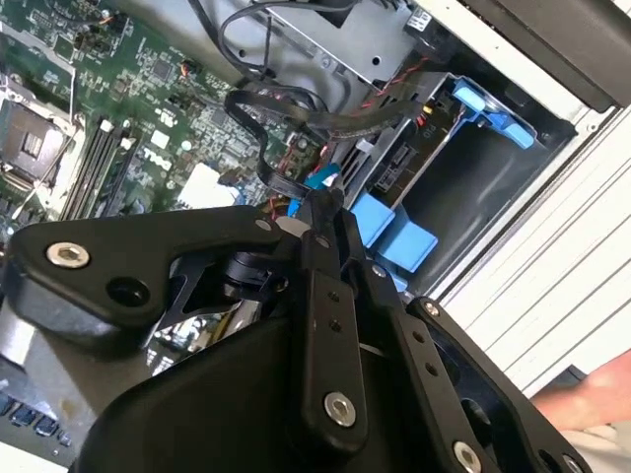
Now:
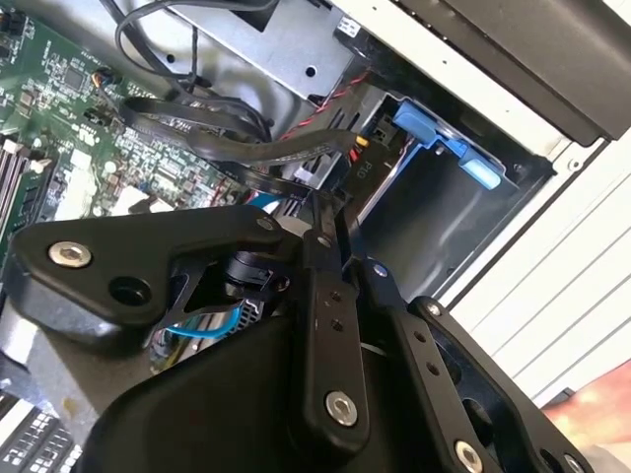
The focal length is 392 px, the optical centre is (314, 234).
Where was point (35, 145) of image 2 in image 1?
[124, 126]
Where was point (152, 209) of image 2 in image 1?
[219, 183]
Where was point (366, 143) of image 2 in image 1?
[430, 111]
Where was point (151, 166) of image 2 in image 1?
[220, 145]
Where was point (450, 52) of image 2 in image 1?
[500, 40]
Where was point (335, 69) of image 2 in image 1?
[396, 59]
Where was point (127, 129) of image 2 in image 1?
[202, 113]
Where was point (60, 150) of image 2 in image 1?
[143, 130]
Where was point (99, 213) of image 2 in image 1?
[170, 187]
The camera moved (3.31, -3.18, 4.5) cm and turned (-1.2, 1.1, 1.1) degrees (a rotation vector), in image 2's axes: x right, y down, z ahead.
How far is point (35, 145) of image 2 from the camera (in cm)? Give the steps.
Same point in image 1: (124, 126)
Lens distortion: small
With the camera's turn undone = (124, 126) rotated by (1.2, -1.1, -1.1) degrees = (111, 120)
Disparity in x = 111 - 35 = 76 px
Pixels from centre = 111 - 314 = -203 px
Depth = (focal length * move right - pixels from centre * move ahead) / disparity = (392 * 3.31 - (-203) * 4.5) / 76 = (1297.52 - (-913.5)) / 76 = 2211.02 / 76 = 29.1 cm
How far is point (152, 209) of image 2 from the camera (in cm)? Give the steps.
Same point in image 1: (219, 183)
Lens distortion: small
With the camera's turn undone = (219, 183) rotated by (1.2, -1.1, -1.1) degrees = (210, 176)
Disparity in x = 210 - 152 = 58 px
Pixels from centre = 210 - 314 = -104 px
Depth = (focal length * move right - pixels from centre * move ahead) / disparity = (392 * 3.31 - (-104) * 4.5) / 58 = (1297.52 - (-468)) / 58 = 1765.52 / 58 = 30.4 cm
